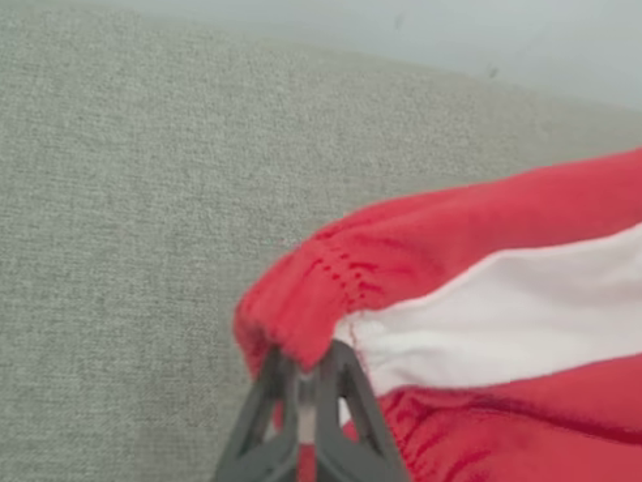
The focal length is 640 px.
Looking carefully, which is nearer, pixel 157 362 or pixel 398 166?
pixel 157 362

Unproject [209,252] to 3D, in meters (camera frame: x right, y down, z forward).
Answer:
(-0.034, 0.004, 0.187)

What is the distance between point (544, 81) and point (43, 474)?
0.466 meters

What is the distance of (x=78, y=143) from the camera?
201 mm

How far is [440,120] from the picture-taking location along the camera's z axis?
10.76 inches

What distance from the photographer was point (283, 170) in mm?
220

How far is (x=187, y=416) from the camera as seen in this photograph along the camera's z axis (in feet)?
0.507

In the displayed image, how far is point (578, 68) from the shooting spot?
0.497 meters

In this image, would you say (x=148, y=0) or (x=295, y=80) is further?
(x=148, y=0)

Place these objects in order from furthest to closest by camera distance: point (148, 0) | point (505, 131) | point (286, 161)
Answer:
1. point (148, 0)
2. point (505, 131)
3. point (286, 161)

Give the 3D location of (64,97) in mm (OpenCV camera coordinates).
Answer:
(-87, -48, 214)

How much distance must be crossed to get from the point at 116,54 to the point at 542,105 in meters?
0.192

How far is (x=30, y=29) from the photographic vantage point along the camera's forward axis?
235 millimetres

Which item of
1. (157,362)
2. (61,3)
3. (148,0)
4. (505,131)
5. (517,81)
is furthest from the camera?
(517,81)

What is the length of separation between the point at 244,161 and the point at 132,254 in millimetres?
56

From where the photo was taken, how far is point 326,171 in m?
0.225

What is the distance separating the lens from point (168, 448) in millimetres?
148

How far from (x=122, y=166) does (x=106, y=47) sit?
0.064m

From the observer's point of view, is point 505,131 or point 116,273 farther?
point 505,131

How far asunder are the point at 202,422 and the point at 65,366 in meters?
0.037

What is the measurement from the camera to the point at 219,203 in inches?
7.92

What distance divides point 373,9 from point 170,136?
263mm

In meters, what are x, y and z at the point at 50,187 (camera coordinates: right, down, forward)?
(-0.081, -0.016, 0.186)
